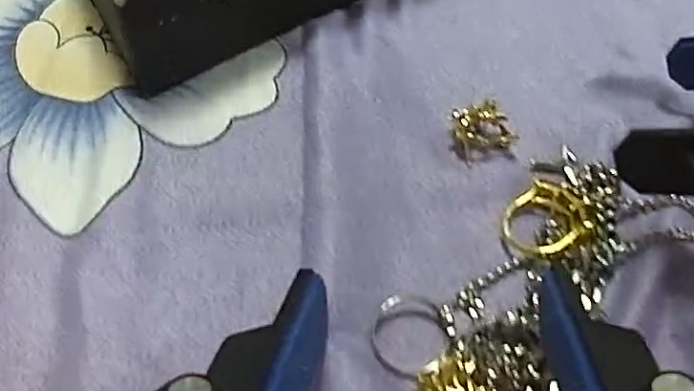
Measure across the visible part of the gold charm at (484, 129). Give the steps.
Physical size ≈ 1.9 cm
Opposite edges: (452, 142), (508, 120)
Size in the image = √((508 - 452)² + (142 - 120)²) = 60 px
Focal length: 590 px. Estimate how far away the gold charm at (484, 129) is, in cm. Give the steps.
Depth = focal length × physical size / size in the image = 590 × 1.9 / 60 = 18.7 cm
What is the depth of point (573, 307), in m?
0.11
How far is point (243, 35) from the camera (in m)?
0.18
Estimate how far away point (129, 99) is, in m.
0.17
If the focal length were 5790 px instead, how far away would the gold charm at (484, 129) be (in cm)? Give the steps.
Depth = focal length × physical size / size in the image = 5790 × 1.9 / 60 = 183.3 cm
